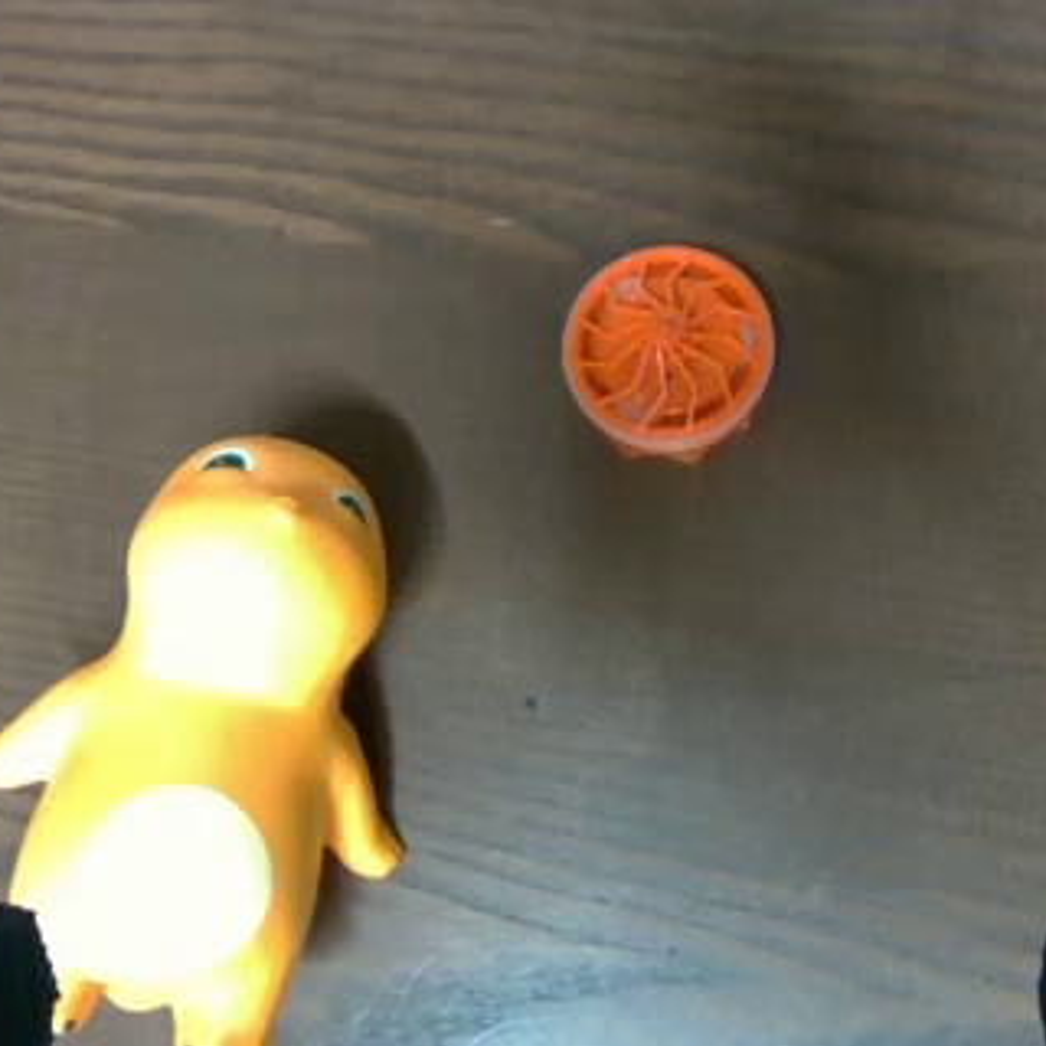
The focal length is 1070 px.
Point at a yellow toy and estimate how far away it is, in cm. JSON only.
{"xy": [187, 740], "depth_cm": 22.9}
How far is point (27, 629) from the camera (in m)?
0.301
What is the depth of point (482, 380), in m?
0.291
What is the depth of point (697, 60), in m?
0.294
